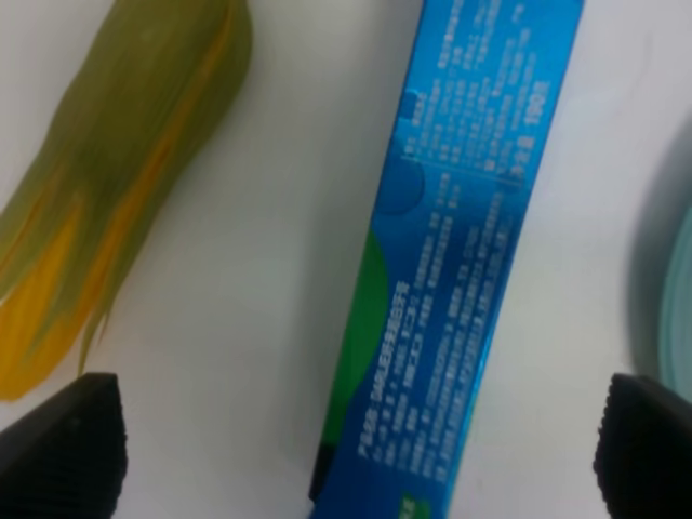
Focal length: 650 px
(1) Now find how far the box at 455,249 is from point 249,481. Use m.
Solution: roughly 0.142 meters
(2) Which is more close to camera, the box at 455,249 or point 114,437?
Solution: point 114,437
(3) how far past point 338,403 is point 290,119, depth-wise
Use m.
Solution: roughly 0.052 meters
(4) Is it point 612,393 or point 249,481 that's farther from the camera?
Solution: point 249,481
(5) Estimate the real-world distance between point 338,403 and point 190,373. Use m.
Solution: roughly 0.094 meters
